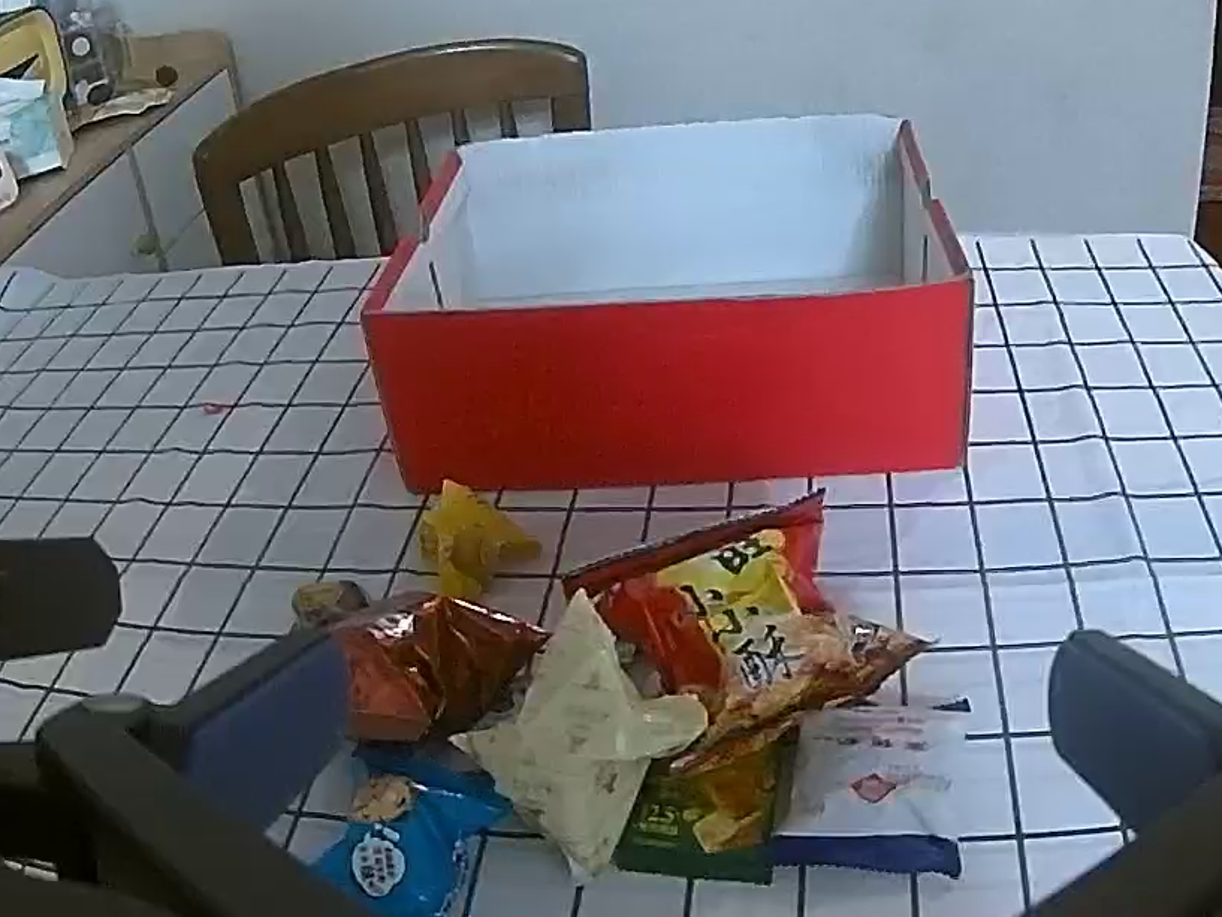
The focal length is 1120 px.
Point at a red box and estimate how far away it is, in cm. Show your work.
Location: (608, 310)
Opposite edges: (362, 323), (971, 287)
Size in pixels = sqrt((971 - 362)**2 + (323 - 287)**2) = 610 px
Physical size ~ 27.6 cm
Depth = focal length * physical size / size in pixels = 1120 * 27.6 / 610 = 50.7 cm
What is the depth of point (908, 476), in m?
0.54
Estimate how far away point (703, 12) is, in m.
1.33
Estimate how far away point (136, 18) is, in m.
1.31
